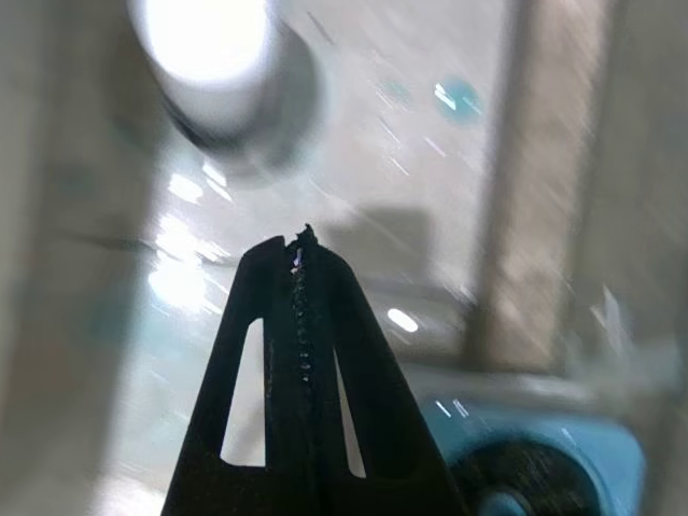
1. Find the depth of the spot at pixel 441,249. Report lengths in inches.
Approximately 19.1 inches.
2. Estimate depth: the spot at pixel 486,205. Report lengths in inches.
Approximately 19.3 inches.
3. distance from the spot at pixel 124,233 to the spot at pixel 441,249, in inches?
Approximately 8.5 inches.
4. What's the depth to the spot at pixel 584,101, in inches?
Approximately 18.0 inches.
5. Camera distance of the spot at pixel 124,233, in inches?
Approximately 18.0 inches.
